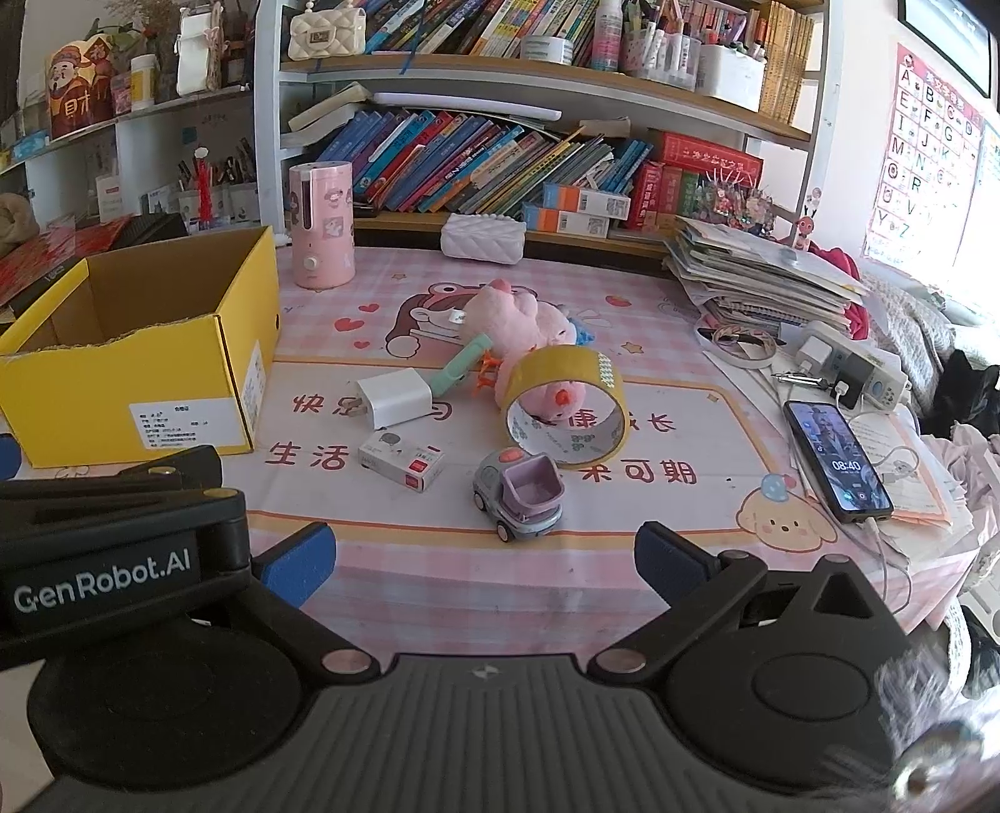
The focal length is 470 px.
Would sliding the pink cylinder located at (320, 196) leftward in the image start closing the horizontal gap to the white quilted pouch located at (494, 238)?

no

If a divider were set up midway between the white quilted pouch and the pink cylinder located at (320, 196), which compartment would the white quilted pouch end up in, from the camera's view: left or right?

right

